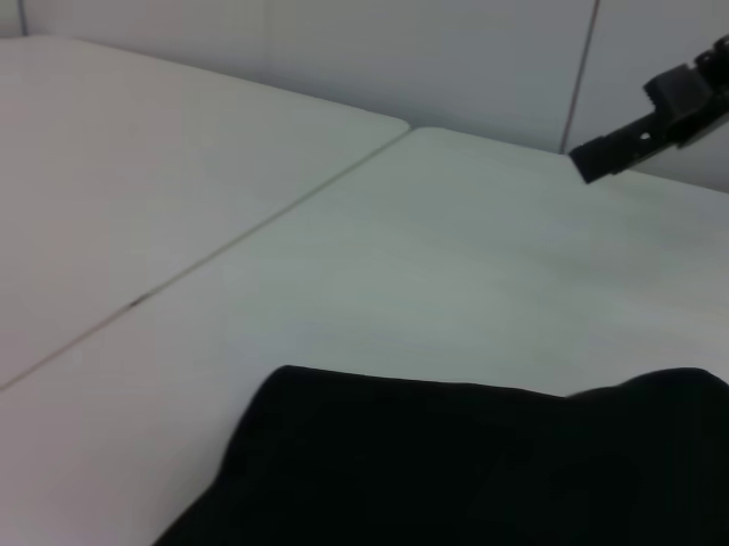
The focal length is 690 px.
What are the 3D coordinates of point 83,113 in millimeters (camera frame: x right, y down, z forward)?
(-283, -170, 726)

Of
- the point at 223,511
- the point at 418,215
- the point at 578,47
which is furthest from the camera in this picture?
the point at 578,47

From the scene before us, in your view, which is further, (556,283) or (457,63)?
(457,63)

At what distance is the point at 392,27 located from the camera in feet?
2.647

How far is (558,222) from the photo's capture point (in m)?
0.611

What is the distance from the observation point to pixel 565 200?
65.4cm

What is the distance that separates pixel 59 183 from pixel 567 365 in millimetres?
424

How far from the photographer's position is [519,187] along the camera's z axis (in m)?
0.675

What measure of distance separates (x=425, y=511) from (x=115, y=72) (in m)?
0.734

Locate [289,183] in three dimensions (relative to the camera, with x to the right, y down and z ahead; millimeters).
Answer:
(-61, -85, 630)

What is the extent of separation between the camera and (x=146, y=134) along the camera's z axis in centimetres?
69.4

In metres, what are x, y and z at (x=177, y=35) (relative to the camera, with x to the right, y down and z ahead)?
(-0.237, -0.319, 0.923)

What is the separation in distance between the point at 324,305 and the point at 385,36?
46.9 cm

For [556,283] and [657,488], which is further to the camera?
[556,283]

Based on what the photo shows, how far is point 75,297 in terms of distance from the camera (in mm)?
438

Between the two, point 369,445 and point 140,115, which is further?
point 140,115

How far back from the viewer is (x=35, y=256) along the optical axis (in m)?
0.476

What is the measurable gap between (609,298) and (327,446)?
0.270 metres

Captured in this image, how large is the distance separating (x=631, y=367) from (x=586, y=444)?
0.109 meters

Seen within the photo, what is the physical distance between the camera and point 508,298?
49.0 cm

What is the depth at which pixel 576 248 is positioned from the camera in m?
0.570

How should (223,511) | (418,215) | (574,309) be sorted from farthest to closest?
(418,215) > (574,309) > (223,511)

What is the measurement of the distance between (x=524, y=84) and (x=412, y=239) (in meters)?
0.316
